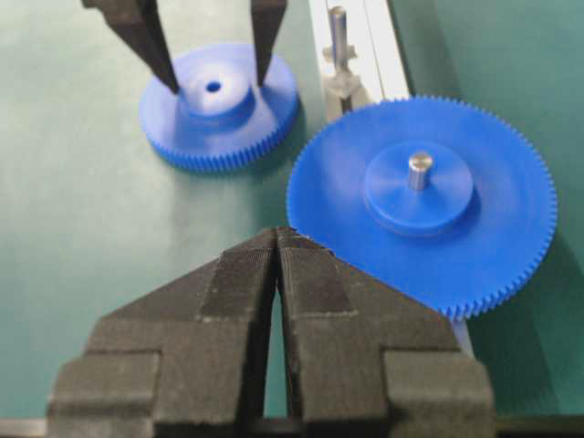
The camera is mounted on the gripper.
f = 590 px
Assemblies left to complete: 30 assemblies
Input: How far does the shaft located at [338, 31] lie from the point of view of this shot? (in centimeters) Digits only.
Output: 38.4
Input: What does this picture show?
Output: Two blue gears on a green surface, one mounted on a metal pin and the other next to dark gripper fingers, with another dark gripper in the foreground.
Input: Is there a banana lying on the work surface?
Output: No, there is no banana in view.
Input: How far is pixel [84, 384] from where the picture was taken? (in centimeters) Digits only.
Output: 7.5
Input: Quick check: how far is pixel [460, 71] from the shaft located at [338, 31]? (in centimeters) Digits only.
Output: 11.5
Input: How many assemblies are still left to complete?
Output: 30 assemblies
Input: does pixel [231, 134] sit closer to the lens than pixel [528, 268] does
Answer yes or no.
Output: No.
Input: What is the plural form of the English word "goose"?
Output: Geese
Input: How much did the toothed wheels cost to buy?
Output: The photo can't tell us what they cost.
